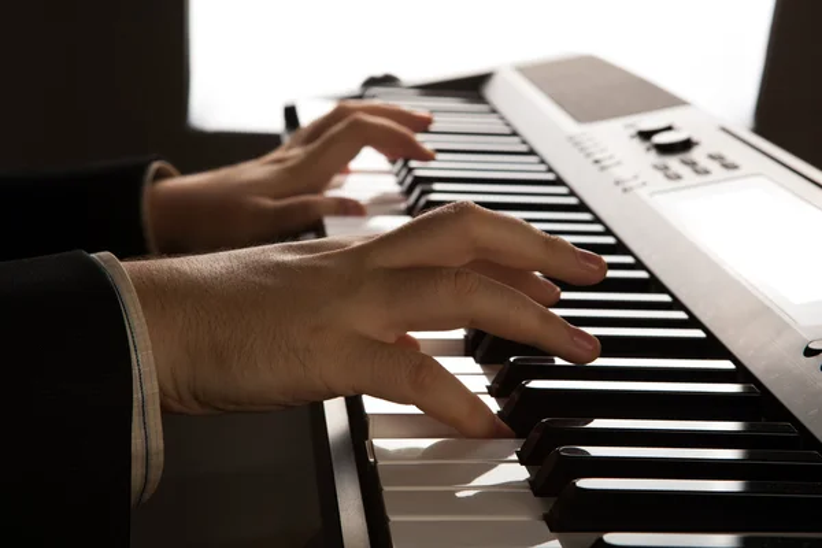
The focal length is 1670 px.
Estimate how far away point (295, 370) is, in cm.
57.6
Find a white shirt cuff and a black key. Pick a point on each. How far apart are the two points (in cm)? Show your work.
White shirt cuff: at (140, 389), depth: about 55.0 cm
Black key: at (673, 465), depth: about 53.2 cm
Offset across the image: about 17.4 cm
Depth offset = 55.0 - 53.2 = 1.8 cm
Distance = sqrt(offset across the image^2 + depth offset^2) = sqrt(17.4^2 + 1.8^2) = 17.5 cm
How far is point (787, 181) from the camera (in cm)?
71.2
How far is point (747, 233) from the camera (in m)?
0.68
